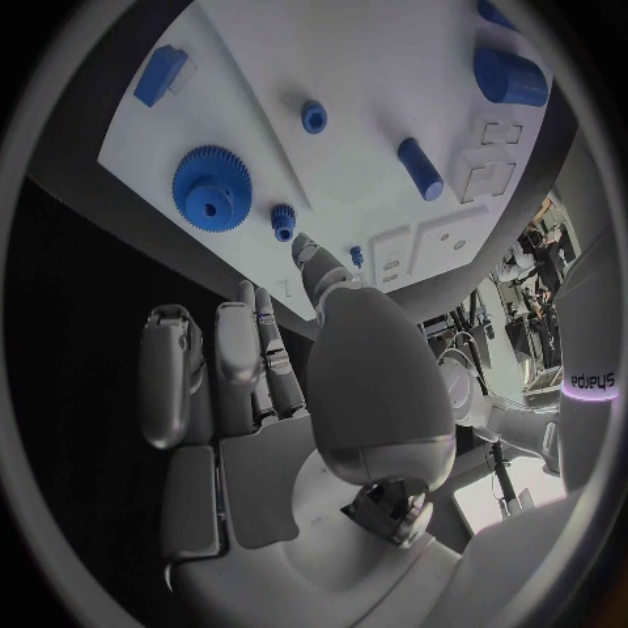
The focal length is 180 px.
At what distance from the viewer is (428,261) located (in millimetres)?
245

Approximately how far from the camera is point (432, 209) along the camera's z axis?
0.524 ft

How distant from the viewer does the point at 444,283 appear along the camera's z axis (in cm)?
35.9

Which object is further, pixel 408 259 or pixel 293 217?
pixel 408 259

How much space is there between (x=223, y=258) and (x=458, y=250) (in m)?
0.349

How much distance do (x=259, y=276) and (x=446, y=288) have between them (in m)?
0.470

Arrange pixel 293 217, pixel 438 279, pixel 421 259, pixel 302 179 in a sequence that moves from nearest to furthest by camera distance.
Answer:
pixel 302 179 < pixel 293 217 < pixel 421 259 < pixel 438 279

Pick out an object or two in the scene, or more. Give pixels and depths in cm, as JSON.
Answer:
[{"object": "blue toothed gear", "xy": [211, 190], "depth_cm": 9.4}]

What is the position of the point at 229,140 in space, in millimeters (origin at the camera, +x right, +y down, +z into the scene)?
(-53, -91, 86)

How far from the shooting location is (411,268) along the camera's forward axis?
0.260 m

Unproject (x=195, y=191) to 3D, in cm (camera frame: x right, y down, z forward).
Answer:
(-7.5, -6.4, 9.0)

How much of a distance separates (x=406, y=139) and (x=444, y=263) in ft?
0.809

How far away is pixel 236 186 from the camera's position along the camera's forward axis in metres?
0.105

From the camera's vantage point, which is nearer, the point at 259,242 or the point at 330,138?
the point at 330,138

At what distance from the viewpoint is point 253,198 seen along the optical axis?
5.06 inches

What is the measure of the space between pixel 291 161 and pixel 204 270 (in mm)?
158

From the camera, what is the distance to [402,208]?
0.514 ft

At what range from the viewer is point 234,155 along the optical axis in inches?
3.75
